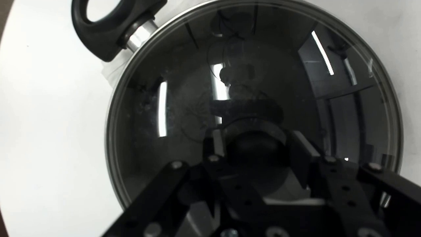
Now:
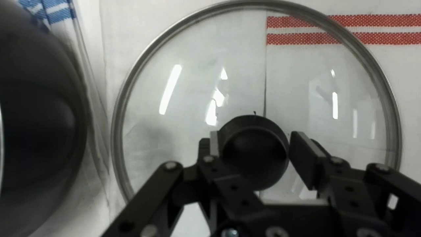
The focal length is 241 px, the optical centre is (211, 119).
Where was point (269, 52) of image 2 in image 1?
out of view
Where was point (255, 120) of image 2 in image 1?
moved
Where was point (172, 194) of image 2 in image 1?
on the gripper
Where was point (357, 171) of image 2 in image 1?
on the gripper
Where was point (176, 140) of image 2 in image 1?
[394, 83]
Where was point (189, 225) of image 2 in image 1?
out of view
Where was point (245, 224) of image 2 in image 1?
on the gripper
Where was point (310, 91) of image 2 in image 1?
out of view
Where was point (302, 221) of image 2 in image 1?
on the gripper
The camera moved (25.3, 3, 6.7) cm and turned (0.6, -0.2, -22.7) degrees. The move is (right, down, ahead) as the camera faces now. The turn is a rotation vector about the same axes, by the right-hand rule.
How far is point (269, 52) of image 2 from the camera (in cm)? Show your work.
Same point in image 1: out of view, so can't triangulate
Depth ≈ 21.0 cm
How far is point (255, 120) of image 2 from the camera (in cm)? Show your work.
Same point in image 1: it moved, so can't triangulate
Depth ≈ 16.4 cm
